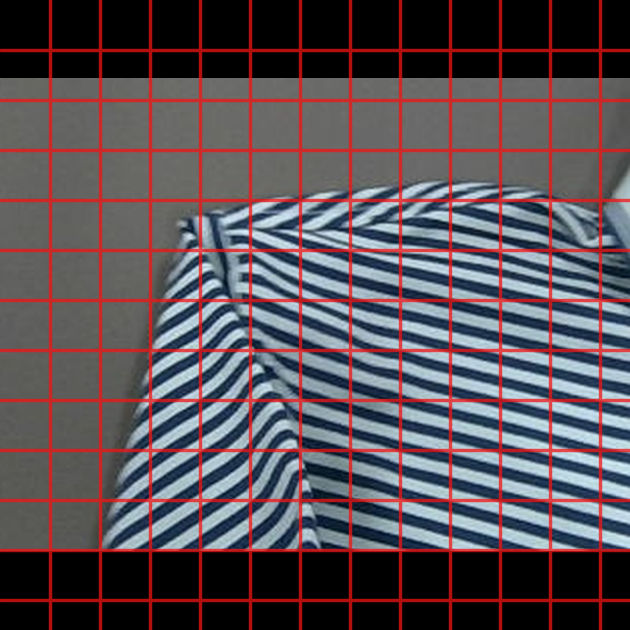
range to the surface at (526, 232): 268 mm
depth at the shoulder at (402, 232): 271 mm
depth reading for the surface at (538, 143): 286 mm
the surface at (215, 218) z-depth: 266 mm
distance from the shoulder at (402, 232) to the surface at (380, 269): 14 mm
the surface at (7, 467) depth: 248 mm
